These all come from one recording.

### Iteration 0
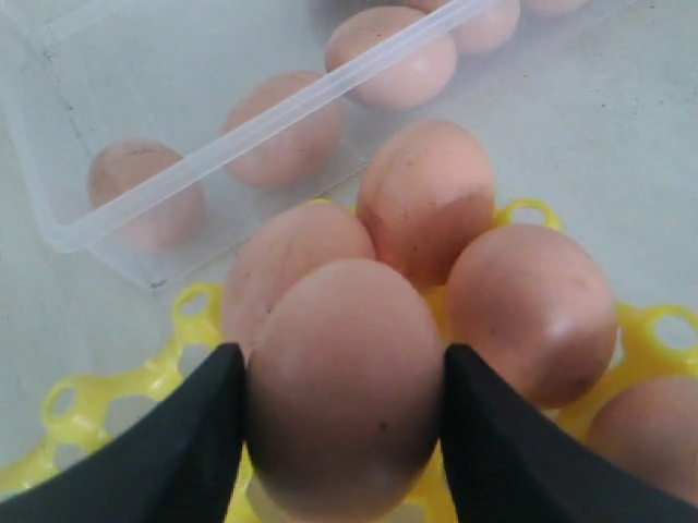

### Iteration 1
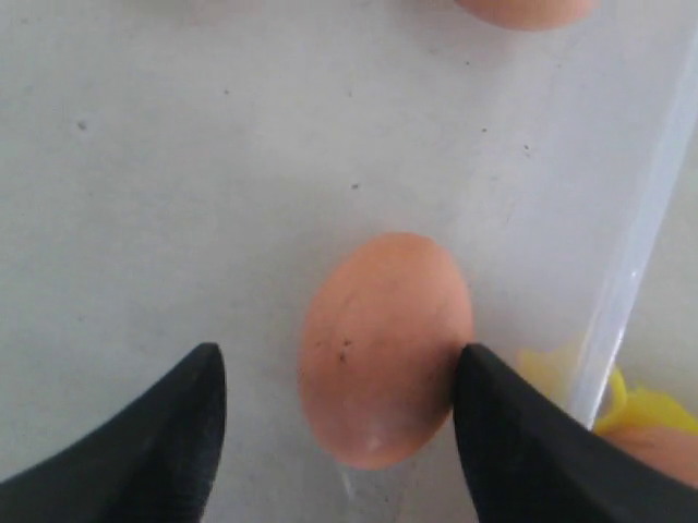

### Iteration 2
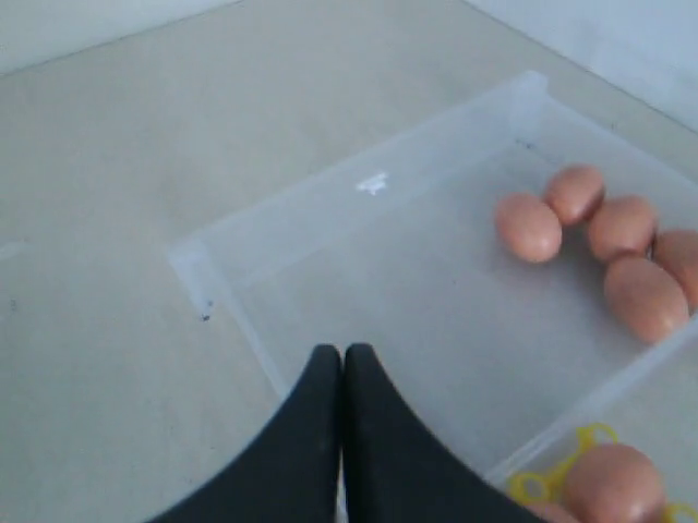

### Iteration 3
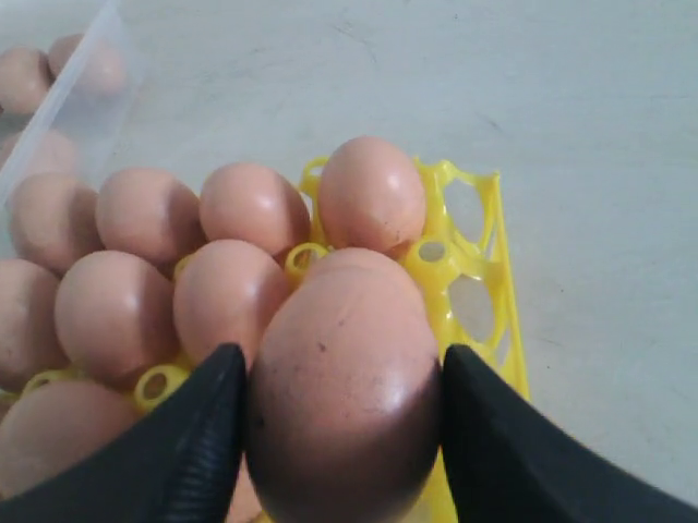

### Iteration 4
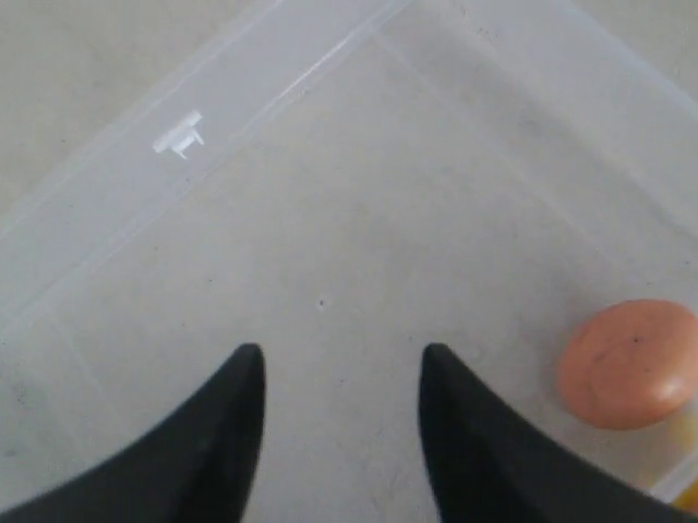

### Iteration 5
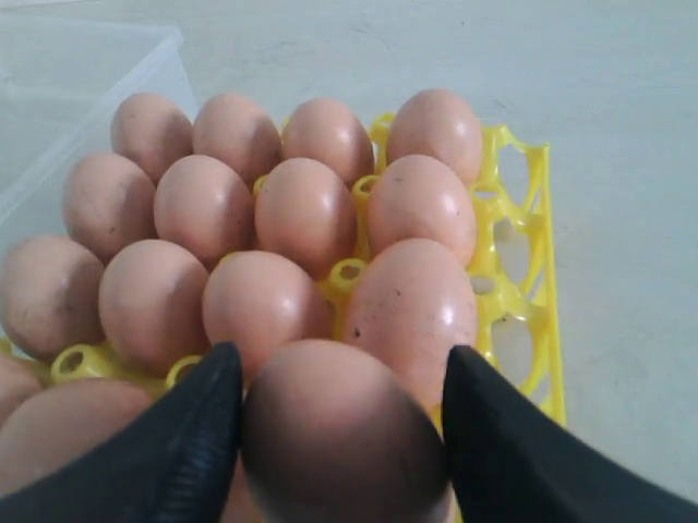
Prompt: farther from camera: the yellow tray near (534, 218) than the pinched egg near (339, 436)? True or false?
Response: True

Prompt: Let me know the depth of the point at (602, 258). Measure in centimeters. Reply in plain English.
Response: From where the picture was taken, the point at (602, 258) is about 25.4 cm away.

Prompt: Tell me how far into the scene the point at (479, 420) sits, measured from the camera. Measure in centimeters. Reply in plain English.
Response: Seen from the camera, the point at (479, 420) lies at a depth of 9.3 cm.

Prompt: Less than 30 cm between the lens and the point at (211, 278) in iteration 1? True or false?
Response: True

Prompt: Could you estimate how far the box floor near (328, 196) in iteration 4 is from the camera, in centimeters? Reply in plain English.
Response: The box floor near (328, 196) in iteration 4 appears at a camera distance of 27.8 cm.

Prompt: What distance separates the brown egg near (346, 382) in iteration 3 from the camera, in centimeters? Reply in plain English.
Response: The distance from the camera to the brown egg near (346, 382) in iteration 3 is 9.6 cm.

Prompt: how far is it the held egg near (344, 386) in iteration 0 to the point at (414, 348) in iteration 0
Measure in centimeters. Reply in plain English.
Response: Between the held egg near (344, 386) in iteration 0 and the point at (414, 348) in iteration 0, the distance is 1.6 cm.

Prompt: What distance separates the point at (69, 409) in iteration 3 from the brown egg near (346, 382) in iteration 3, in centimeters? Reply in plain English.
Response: The point at (69, 409) in iteration 3 and the brown egg near (346, 382) in iteration 3 are 11.3 cm apart.

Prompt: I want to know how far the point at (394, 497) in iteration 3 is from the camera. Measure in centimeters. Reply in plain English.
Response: The camera's distance to the point at (394, 497) in iteration 3 comes out to 9.6 cm.

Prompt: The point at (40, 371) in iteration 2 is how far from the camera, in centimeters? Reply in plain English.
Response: Looking through the camera, the point at (40, 371) in iteration 2 is about 40.1 cm away.

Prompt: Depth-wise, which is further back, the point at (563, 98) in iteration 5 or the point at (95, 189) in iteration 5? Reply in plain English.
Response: In terms of distance to the camera, between the point at (563, 98) in iteration 5 and the point at (95, 189) in iteration 5 the larger belongs to the point at (563, 98) in iteration 5.

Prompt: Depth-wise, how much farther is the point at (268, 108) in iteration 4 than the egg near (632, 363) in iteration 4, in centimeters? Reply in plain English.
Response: How much farther the point at (268, 108) in iteration 4 is than the egg near (632, 363) in iteration 4 from the camera: 10.7 cm.

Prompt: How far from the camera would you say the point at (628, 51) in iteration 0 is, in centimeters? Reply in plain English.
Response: The point at (628, 51) in iteration 0 sits 24.8 cm from the camera.

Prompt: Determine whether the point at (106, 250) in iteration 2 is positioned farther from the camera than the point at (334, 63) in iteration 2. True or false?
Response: False

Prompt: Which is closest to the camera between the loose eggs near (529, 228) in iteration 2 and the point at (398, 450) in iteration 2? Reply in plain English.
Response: The loose eggs near (529, 228) in iteration 2 and the point at (398, 450) in iteration 2 differ in depth, and the closer of them is the point at (398, 450) in iteration 2.

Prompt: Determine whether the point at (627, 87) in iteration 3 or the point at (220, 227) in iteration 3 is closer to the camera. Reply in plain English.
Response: Of the point at (627, 87) in iteration 3 and the point at (220, 227) in iteration 3, nearest the camera position is the point at (220, 227) in iteration 3.

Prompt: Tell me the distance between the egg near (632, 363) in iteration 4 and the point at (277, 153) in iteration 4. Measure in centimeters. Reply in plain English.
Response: Measured point to point, the egg near (632, 363) in iteration 4 and the point at (277, 153) in iteration 4 are 19.3 cm apart.

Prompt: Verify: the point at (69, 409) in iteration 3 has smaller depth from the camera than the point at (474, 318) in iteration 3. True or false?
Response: True

